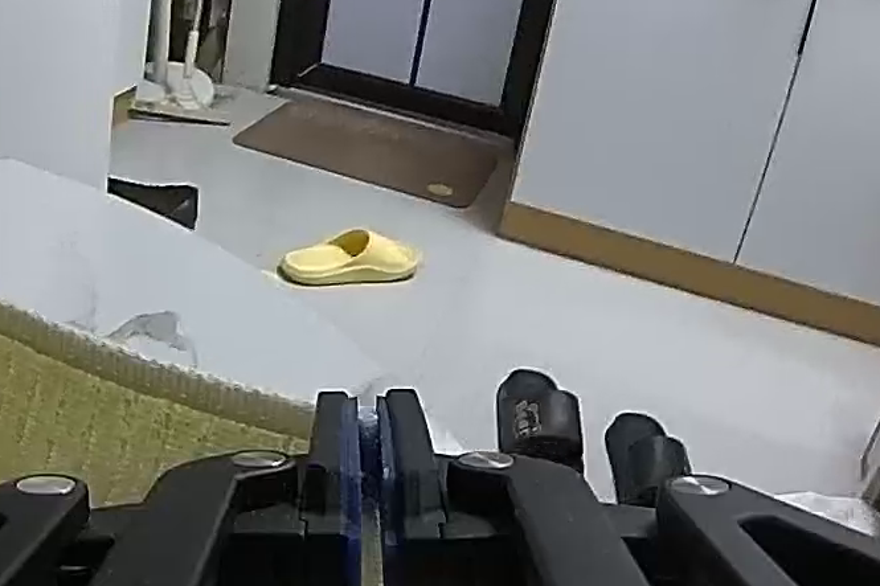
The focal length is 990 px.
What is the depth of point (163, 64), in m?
2.418
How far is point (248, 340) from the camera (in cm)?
32.7
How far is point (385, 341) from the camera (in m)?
1.687
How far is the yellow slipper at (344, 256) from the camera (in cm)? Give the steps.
Actual size ≈ 27.0 cm
Edge pixels: (280, 260), (418, 253)
Apparent size = √((418 - 280)² + (260 - 253)²) = 138 px
Distance from the camera = focal length × actual size / apparent size = 990 × 27.0 / 138 = 193.7 cm
